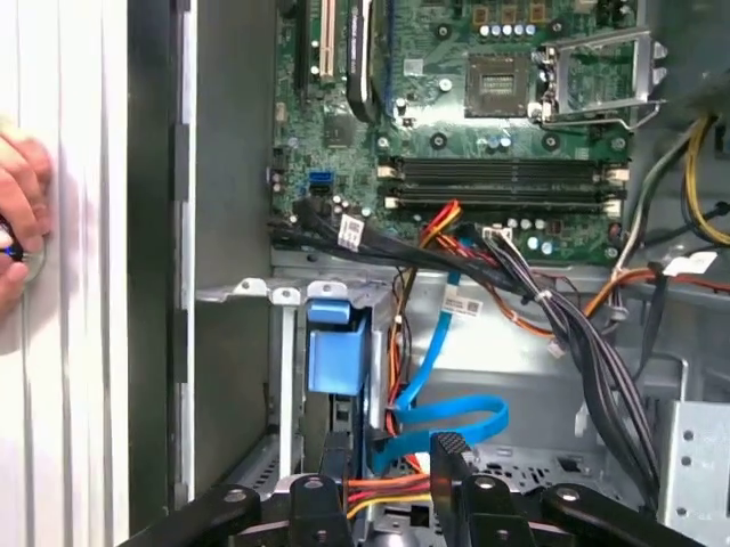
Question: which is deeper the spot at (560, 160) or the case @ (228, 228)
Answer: The spot at (560, 160), it's more distant.

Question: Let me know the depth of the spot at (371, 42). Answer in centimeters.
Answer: Depth: 25 centimeters.

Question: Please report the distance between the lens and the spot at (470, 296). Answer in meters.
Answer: The depth is 0.28 meters.

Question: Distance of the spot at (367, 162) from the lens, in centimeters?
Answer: It's about 32 centimeters away.

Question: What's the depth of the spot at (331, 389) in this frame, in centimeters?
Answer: About 19 centimeters.

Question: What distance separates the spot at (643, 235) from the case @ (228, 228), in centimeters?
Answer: My estimate is 26 centimeters.

